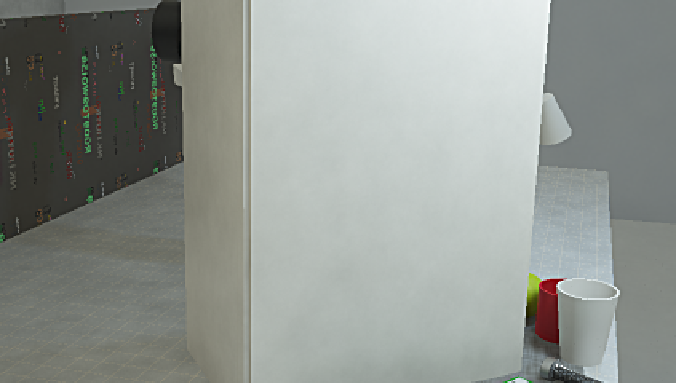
In this picture, how far from the camera is the point at [413, 288]? Answer in a sentence. Measured from the camera, the point at [413, 288] is 110.7 cm away.
The point at [331, 353] is how far from the camera? Answer in a sentence. The z-distance from the camera to the point at [331, 353] is 107.8 cm.
In this picture, how far from the camera is the bolt at [576, 380]? Answer in a sentence. The distance between the lens and the bolt at [576, 380] is 115.4 cm.
If I'm looking through this camera, how far away is the cup at [585, 319]? Answer in a sentence. Measured from the camera, the cup at [585, 319] is 121.2 cm away.
What distance separates the point at [331, 353] from the cup at [585, 319]? Answer in a sentence. The real-world distance between the point at [331, 353] and the cup at [585, 319] is approximately 37.8 cm.
